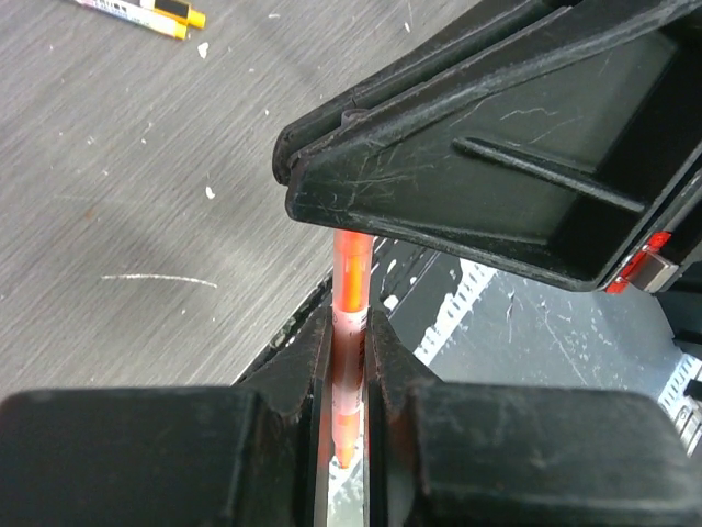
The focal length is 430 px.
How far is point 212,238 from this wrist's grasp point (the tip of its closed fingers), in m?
0.21

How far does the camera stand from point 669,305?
0.54 meters

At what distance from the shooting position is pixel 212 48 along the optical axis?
324 mm

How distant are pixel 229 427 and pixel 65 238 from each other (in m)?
0.32

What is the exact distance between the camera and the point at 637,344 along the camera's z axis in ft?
1.78

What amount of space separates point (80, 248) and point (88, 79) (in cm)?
11.6

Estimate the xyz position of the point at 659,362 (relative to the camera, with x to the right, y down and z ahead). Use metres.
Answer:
(0.408, 0.129, 0.563)

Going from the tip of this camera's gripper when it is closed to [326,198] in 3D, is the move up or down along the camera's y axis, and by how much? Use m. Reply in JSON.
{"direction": "up", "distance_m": 0.031}

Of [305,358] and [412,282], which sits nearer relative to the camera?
[305,358]

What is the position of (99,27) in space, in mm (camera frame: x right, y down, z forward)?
(-174, -163, 293)

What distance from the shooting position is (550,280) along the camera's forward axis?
0.364 feet

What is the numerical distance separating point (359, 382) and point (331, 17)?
0.34 metres

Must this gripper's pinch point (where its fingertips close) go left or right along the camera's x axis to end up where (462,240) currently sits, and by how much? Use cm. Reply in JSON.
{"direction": "right", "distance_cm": 3.0}

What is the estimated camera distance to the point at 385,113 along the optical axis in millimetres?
89

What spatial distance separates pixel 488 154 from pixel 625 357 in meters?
0.56

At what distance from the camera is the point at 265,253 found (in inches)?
13.78

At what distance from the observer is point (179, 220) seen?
321 mm

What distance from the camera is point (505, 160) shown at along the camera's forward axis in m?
0.10

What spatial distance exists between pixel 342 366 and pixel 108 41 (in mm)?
300

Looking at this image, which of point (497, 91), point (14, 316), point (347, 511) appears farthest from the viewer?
point (347, 511)

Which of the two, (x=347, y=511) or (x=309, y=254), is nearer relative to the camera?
(x=309, y=254)

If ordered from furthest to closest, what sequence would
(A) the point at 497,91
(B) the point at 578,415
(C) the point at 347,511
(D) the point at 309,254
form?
(C) the point at 347,511 > (D) the point at 309,254 > (A) the point at 497,91 > (B) the point at 578,415

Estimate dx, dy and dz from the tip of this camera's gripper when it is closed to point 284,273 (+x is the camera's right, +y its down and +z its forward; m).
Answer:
(-0.053, -0.010, 0.208)

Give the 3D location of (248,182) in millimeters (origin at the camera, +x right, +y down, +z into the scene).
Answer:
(-82, -65, 341)

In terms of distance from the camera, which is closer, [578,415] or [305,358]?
[578,415]

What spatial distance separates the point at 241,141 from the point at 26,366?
21.8 centimetres

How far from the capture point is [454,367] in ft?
1.42
